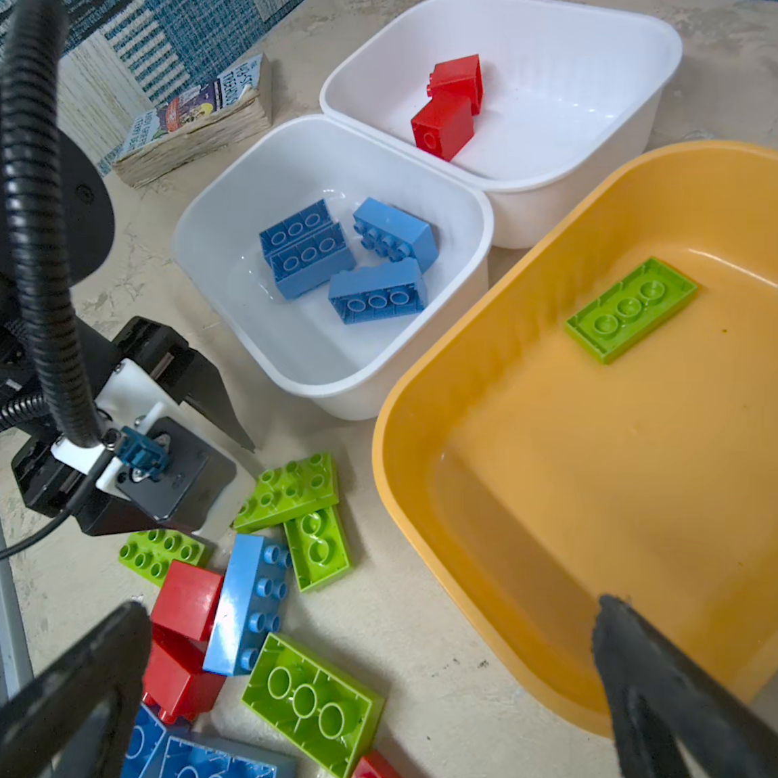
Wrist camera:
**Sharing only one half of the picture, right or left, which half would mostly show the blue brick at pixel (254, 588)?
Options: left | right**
left

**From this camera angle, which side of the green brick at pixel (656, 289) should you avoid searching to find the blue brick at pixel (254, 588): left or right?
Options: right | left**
right

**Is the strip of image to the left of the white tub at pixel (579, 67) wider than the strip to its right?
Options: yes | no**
yes

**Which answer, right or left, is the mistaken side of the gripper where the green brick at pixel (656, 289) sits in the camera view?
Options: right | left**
left

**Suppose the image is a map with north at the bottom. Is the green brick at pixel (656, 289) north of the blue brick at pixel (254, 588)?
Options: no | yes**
no

